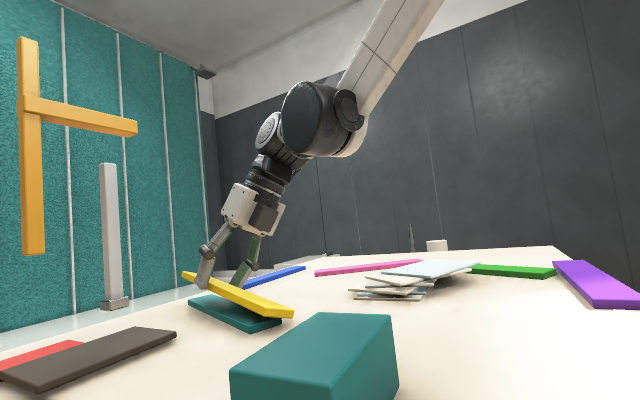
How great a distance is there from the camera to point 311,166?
101.66 inches

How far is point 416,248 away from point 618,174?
45.34 inches

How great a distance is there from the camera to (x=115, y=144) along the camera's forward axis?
81.45 inches

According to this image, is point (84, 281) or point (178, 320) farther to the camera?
point (84, 281)

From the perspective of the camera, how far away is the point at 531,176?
1819 millimetres

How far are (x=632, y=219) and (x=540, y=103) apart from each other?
0.777 m

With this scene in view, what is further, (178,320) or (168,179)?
(168,179)

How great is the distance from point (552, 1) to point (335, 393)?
2470 mm

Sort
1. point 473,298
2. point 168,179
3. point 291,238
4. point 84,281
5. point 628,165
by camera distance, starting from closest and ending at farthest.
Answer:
point 473,298
point 628,165
point 84,281
point 168,179
point 291,238

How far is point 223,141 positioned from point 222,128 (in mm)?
136

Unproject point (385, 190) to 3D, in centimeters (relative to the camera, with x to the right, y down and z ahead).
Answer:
(48.4, -7.0, 226.0)

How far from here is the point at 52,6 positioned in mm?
1861

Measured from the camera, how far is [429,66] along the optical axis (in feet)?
6.959

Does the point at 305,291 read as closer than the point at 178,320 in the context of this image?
No

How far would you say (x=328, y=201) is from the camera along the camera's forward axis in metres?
2.495

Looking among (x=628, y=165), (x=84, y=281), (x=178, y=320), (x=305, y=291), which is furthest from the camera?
(x=84, y=281)

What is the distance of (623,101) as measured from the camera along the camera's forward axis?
1.625 m

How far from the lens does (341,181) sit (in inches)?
96.08

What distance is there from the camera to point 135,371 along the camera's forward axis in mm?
290

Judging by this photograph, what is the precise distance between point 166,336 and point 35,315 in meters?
1.868

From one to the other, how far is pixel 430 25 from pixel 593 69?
39.02 inches

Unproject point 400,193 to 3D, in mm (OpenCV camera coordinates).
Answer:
(581, -47, 2205)

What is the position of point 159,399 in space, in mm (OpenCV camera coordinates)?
(-122, 152, 233)
